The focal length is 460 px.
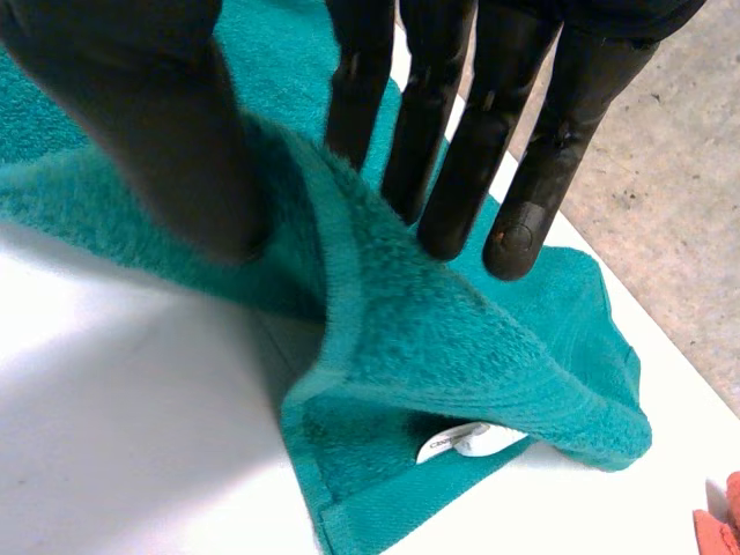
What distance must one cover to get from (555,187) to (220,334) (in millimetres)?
120

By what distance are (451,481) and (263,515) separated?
8.5 centimetres

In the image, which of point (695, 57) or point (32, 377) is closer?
point (32, 377)

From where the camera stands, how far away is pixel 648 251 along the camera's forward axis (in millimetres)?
570

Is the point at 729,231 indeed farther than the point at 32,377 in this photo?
Yes

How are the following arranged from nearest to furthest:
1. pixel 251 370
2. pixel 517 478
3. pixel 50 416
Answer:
1. pixel 50 416
2. pixel 251 370
3. pixel 517 478

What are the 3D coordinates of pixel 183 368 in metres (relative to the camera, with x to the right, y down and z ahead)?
(-0.060, 0.031, 0.149)

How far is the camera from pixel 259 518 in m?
0.135

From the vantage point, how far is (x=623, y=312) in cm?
51.0

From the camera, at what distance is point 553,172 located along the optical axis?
0.118 meters

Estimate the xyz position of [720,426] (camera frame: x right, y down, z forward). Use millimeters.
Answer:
(376, 161, 478)

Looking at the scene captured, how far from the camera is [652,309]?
1.898ft

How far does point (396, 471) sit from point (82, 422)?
0.356 feet

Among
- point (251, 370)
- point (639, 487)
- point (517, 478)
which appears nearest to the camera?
point (251, 370)

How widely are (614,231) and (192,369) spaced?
0.585 m

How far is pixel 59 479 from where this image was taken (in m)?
0.112

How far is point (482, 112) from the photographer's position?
123mm

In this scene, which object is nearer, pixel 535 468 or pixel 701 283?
pixel 535 468

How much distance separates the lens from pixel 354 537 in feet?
0.491

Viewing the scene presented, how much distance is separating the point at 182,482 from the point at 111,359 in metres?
0.043

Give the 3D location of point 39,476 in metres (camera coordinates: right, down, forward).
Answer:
(-0.080, 0.050, 0.110)

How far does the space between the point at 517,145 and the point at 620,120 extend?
126mm

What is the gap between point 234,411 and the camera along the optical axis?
15.1cm
